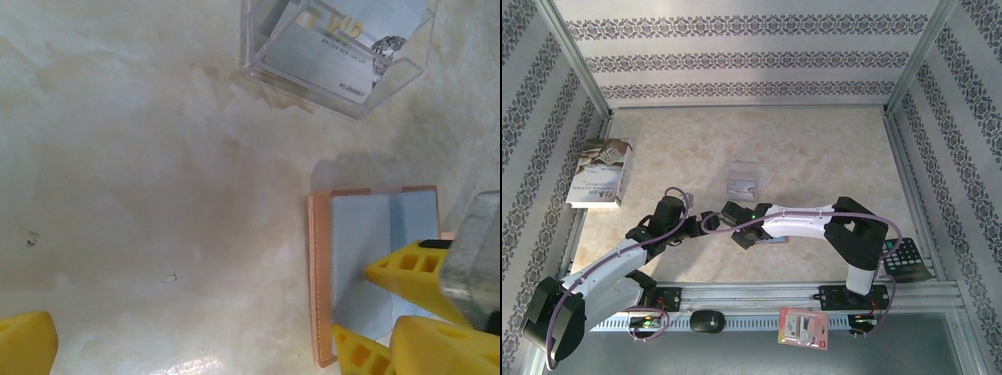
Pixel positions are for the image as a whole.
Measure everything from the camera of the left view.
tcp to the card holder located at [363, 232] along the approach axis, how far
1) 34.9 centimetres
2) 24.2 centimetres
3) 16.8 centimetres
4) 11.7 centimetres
4)
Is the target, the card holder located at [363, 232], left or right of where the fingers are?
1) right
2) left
1)
